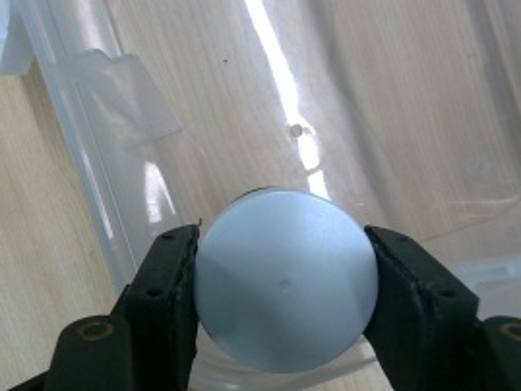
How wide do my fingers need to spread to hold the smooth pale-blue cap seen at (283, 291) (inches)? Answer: 1.5 inches
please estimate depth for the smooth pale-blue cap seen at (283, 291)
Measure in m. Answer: Roughly 0.088 metres.
